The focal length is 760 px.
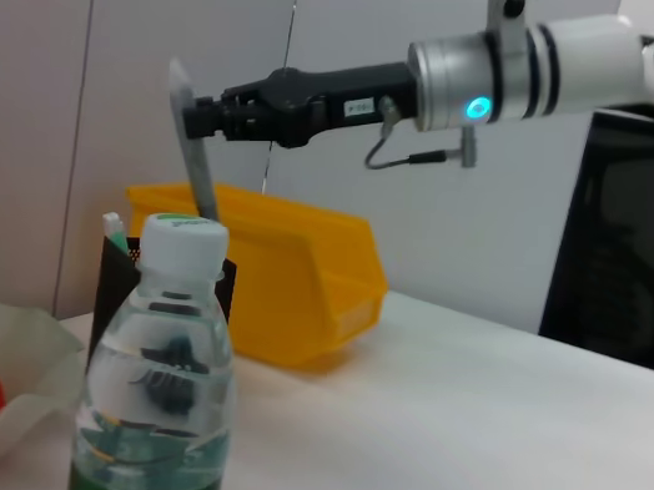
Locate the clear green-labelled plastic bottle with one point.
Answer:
[156, 390]

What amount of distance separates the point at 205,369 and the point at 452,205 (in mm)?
714

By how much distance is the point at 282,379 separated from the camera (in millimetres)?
618

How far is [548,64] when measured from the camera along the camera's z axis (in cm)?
47.4

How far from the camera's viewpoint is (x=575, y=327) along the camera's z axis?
190.6 centimetres

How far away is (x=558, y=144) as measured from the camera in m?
0.90

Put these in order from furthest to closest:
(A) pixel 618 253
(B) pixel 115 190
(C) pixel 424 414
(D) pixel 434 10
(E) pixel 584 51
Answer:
1. (A) pixel 618 253
2. (D) pixel 434 10
3. (B) pixel 115 190
4. (C) pixel 424 414
5. (E) pixel 584 51

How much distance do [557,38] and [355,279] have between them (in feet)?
1.06

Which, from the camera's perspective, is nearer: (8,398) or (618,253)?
(8,398)

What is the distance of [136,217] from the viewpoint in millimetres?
669

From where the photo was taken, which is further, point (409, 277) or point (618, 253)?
point (618, 253)

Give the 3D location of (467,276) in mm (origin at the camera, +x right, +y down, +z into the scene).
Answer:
(177, 39, 962)

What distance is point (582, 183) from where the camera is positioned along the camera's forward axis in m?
1.89

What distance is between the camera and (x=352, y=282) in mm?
727

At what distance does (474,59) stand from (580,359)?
459 mm

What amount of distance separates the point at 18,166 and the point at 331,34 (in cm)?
50.2

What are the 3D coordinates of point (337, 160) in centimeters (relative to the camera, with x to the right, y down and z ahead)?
(1.4, -11.3, 101.0)

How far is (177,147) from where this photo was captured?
819 millimetres
